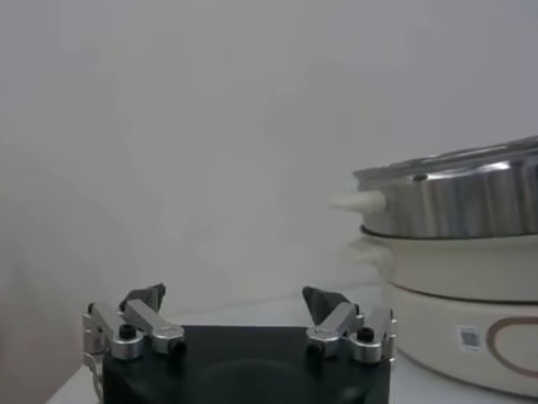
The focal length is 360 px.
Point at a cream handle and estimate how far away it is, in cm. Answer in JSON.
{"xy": [366, 202], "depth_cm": 40.3}
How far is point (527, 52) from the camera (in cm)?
59.5
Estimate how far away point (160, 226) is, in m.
0.710
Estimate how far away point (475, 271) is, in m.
0.322
